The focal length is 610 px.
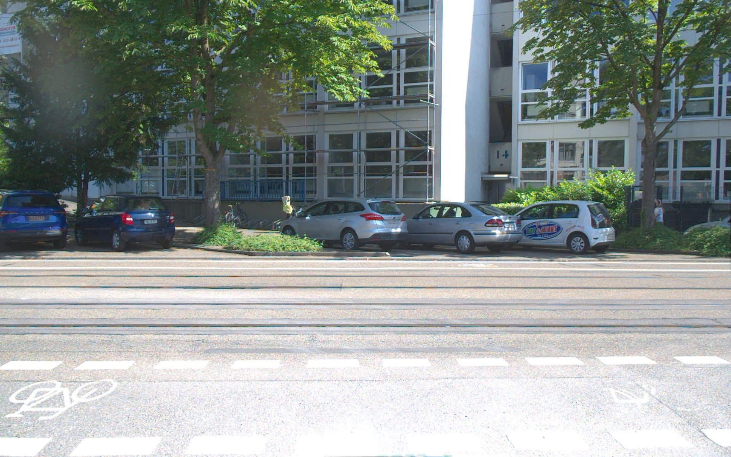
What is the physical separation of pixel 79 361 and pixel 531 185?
2578 cm

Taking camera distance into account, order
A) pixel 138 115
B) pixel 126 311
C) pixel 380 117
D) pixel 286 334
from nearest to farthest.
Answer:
pixel 286 334 → pixel 126 311 → pixel 138 115 → pixel 380 117

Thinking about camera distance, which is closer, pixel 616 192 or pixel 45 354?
pixel 45 354

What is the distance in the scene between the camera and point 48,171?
21.9 meters

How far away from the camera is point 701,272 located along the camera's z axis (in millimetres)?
12907

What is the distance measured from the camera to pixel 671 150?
29.6 meters

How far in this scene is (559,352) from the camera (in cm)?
617

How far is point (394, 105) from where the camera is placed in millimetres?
26183

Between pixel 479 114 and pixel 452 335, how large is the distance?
25.0 metres

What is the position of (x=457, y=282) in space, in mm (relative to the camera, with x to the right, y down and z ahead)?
(1538, 971, 10960)

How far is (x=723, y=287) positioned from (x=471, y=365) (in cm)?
705

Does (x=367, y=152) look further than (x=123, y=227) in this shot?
Yes

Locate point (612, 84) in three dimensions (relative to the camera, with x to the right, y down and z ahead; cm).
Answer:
(829, -462, 2119)

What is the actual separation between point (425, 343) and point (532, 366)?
1.22 metres

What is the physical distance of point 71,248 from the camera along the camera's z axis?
17856mm

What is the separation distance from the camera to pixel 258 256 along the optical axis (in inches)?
620

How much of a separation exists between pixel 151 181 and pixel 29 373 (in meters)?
28.0

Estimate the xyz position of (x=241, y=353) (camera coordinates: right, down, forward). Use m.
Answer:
(-1.30, 1.23, 6.14)

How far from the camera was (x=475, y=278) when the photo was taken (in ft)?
37.5

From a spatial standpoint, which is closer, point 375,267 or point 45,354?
point 45,354

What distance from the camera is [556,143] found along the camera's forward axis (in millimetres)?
30219

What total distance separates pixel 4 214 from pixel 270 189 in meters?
12.1

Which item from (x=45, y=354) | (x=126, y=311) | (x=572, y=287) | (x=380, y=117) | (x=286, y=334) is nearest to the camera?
(x=45, y=354)
